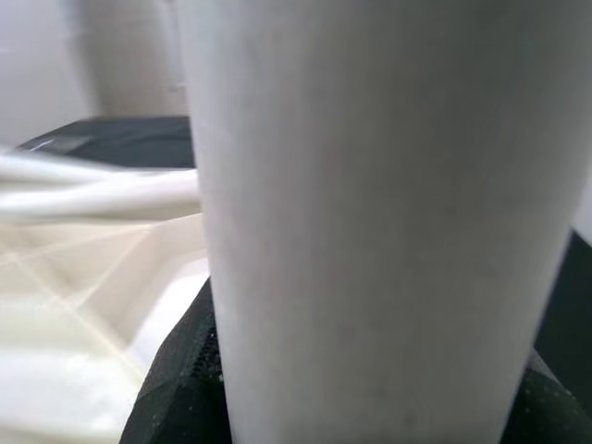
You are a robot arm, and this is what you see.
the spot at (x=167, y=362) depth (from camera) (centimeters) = 6
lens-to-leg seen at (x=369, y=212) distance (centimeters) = 4
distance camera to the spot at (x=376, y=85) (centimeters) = 4
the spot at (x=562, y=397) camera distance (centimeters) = 6
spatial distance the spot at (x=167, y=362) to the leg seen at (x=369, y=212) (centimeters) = 4
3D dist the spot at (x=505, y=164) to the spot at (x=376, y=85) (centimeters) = 2
